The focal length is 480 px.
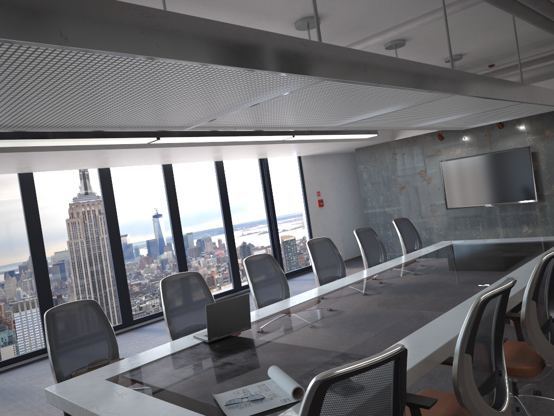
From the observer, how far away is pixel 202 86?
241cm

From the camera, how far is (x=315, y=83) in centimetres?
262

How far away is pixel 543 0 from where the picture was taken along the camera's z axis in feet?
11.3

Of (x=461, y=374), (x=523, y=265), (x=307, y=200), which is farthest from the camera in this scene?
(x=307, y=200)

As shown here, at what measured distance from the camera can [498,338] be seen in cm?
248

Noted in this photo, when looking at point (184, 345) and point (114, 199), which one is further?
point (114, 199)

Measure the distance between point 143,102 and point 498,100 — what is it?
3.47m

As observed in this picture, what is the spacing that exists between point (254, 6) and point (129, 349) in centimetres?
465

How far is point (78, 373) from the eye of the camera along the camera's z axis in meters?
3.28

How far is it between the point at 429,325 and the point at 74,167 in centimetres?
540

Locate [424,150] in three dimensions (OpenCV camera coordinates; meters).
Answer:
(2.93, -1.13, 9.53)

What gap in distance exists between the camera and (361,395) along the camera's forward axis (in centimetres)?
168

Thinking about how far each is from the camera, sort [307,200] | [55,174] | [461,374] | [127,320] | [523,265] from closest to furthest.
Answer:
1. [461,374]
2. [523,265]
3. [55,174]
4. [127,320]
5. [307,200]

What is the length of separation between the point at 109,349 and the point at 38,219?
3913 millimetres

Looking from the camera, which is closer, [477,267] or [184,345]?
[184,345]

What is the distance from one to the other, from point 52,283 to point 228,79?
5.61m

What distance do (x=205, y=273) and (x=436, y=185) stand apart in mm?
4784

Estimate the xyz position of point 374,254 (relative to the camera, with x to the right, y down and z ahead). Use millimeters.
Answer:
(1245, 590, 6117)

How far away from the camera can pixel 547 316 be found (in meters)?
3.15

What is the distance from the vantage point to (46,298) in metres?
6.71

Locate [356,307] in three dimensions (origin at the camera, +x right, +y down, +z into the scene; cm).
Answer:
(64, 80, 385)

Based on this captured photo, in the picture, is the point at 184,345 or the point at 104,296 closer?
the point at 184,345

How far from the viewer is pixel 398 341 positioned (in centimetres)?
288
